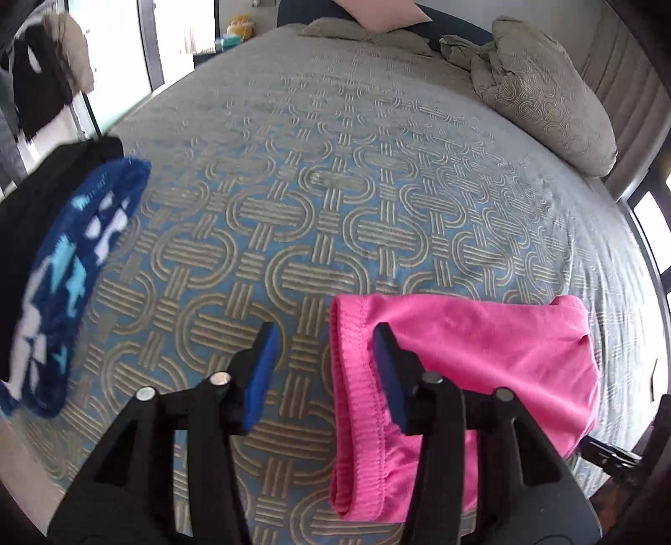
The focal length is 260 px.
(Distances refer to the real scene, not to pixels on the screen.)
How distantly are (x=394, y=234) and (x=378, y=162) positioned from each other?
114 mm

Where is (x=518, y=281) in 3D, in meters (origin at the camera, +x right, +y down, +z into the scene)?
(0.210, 0.015, 0.226)

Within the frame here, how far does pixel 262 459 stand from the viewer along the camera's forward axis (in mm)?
127

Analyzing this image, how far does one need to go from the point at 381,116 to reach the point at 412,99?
0.564ft

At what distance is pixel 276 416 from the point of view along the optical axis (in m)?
0.14

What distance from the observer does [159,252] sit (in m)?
0.19

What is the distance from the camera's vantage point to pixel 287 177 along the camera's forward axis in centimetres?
25.7

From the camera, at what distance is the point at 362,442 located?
0.368ft

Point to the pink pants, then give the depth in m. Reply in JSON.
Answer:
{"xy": [457, 373], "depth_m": 0.160}

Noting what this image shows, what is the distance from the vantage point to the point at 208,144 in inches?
11.00

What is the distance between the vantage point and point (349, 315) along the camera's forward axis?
6.25 inches

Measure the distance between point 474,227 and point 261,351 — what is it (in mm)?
265

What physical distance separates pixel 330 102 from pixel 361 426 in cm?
45.0

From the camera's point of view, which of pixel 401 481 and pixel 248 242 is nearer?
pixel 401 481

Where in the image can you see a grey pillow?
[541, 96]

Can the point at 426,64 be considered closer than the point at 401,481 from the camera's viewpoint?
No

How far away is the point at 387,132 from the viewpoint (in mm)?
341

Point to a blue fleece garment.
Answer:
(76, 268)

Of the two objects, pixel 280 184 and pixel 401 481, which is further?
pixel 280 184

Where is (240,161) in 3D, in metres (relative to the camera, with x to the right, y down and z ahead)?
(-0.097, -0.120, 0.265)
